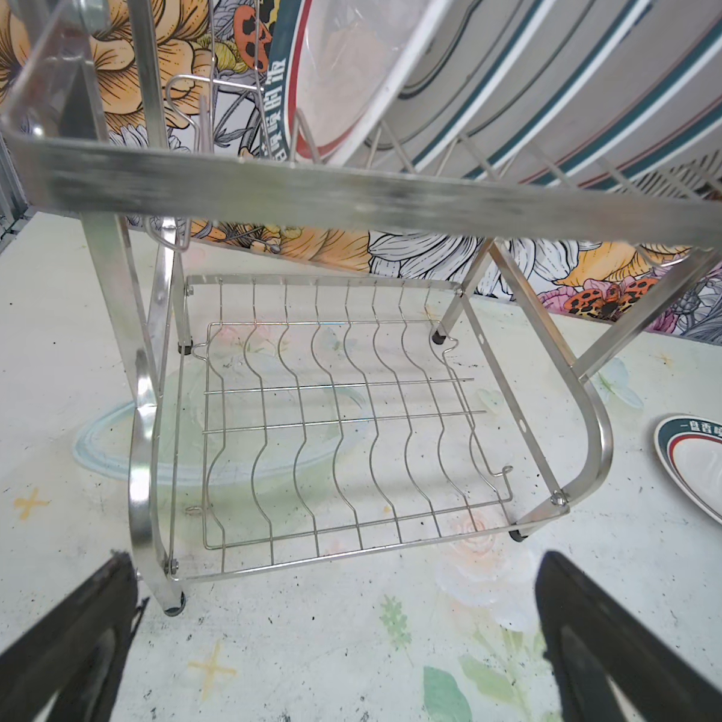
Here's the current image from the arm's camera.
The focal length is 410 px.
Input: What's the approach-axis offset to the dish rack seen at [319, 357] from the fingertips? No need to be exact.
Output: ~0.36 m
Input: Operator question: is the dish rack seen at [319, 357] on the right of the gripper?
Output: No
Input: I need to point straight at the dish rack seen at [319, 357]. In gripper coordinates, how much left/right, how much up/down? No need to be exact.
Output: 0.02 m to the left, 0.13 m down
